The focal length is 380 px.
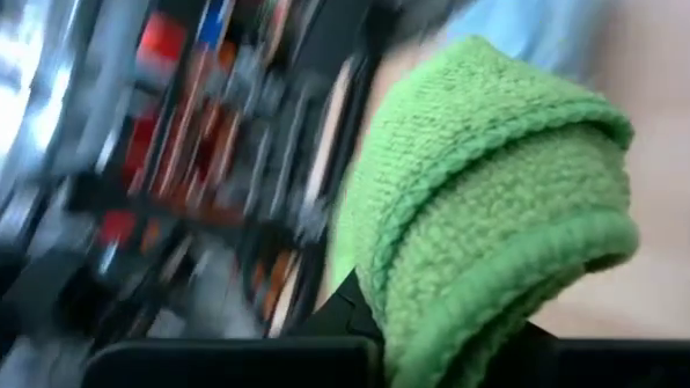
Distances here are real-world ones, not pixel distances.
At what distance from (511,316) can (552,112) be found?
0.118 ft

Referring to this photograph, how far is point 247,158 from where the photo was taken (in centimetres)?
228.0

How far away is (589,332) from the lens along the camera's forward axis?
0.26 meters

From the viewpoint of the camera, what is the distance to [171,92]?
2.10 metres

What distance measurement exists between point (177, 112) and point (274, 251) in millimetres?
1795

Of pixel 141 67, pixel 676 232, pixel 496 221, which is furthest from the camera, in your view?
pixel 141 67

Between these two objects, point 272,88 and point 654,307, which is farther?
point 272,88

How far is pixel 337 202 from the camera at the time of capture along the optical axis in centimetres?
65.4

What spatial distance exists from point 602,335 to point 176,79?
7.419ft

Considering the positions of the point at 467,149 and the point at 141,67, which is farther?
the point at 141,67

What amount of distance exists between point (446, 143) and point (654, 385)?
0.04m

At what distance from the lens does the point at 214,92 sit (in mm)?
2142

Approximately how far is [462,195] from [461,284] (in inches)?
0.60

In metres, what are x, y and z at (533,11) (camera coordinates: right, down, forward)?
(0.154, -0.150, 0.302)

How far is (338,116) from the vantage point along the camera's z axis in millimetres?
714

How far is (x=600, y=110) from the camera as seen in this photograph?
0.219ft

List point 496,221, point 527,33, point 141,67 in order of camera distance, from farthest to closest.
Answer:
point 141,67
point 527,33
point 496,221

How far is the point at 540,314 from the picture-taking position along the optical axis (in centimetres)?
29.6

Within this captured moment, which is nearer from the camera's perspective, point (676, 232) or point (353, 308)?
point (353, 308)

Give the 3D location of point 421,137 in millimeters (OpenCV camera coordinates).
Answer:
(15, -11, 73)

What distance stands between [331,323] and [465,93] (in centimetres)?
5.1

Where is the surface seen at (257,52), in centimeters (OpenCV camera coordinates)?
(-52.5, -85.1, 227.9)

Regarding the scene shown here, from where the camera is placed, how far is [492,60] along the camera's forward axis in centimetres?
8.2
